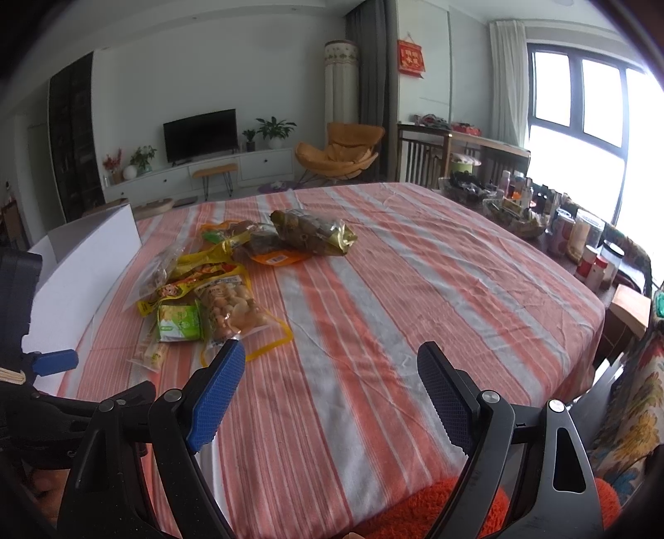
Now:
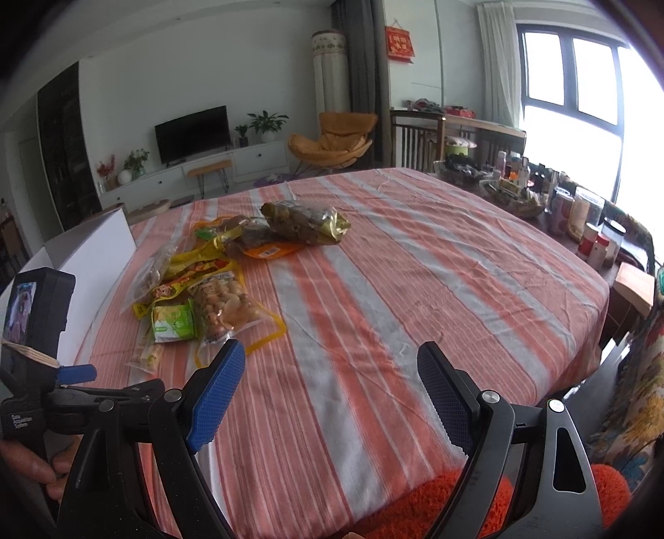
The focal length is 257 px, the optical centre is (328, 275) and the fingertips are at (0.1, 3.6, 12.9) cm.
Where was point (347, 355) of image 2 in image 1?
[352, 363]
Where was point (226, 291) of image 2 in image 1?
[234, 295]
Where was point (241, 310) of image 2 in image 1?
[249, 315]
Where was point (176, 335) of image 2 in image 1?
[181, 335]
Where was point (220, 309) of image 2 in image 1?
[228, 313]
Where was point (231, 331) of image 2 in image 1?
[238, 335]
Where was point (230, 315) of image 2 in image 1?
[238, 319]
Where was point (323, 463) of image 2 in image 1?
[326, 468]
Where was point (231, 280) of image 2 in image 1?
[239, 284]
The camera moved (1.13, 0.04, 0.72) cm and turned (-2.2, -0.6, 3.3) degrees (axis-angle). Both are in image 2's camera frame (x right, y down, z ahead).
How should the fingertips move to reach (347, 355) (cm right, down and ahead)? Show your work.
In image 1: (352, 363)
Lens distortion: small
With the camera's turn undone = (352, 363) rotated by (2.2, 0.6, -3.3) degrees = (359, 351)
Disparity in x = 359 - 347 = 12 px
Pixels from centre = 359 - 328 = 31 px
Depth = (focal length · move right - pixels from centre · move ahead) / disparity = (257 · 1.13 - 31 · 0.72) / 12 = (290.41 - 22.32) / 12 = 268.09 / 12 = 22.3 cm
Right of the camera ≈ 1.7 cm
Down from the camera ≈ 7.2 cm
From the fingertips = (right, down, depth) - fingertips = (1.7, 7.2, 22.3) - (0.1, 3.6, 12.9) = (1.6, 3.6, 9.4) cm
If I closed now, would that point be between the fingertips? no
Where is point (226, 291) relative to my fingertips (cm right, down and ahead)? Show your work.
In image 1: (234, 295)
Lens distortion: too large to triangulate
Depth by eye ≈ 26.8 cm
Right of the camera ≈ -11.4 cm
Down from the camera ≈ 1.8 cm
From the fingertips = (right, down, depth) - fingertips = (-11.4, 1.8, 26.8) - (0.1, 3.6, 12.9) = (-11.5, -1.8, 13.9) cm
If I closed now, would that point be between the fingertips? no
